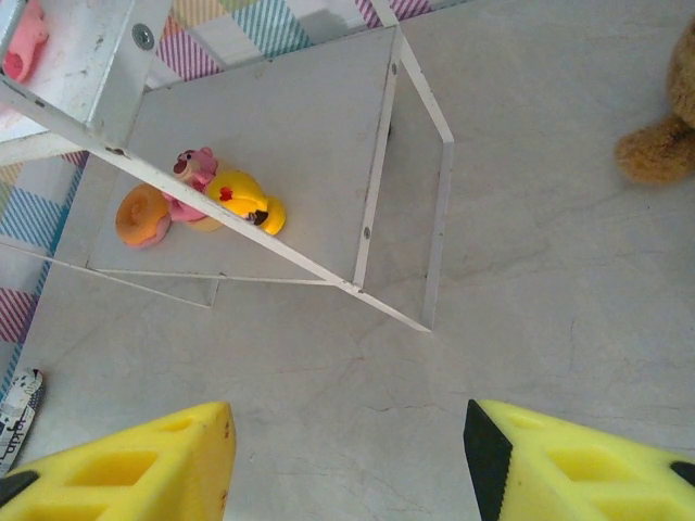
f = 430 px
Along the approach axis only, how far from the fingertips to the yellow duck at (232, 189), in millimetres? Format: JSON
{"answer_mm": 189}
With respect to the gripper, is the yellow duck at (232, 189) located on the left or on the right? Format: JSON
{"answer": "left"}
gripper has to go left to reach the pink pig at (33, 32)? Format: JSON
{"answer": true}
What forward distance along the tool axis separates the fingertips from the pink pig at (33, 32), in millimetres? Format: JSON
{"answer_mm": 106}
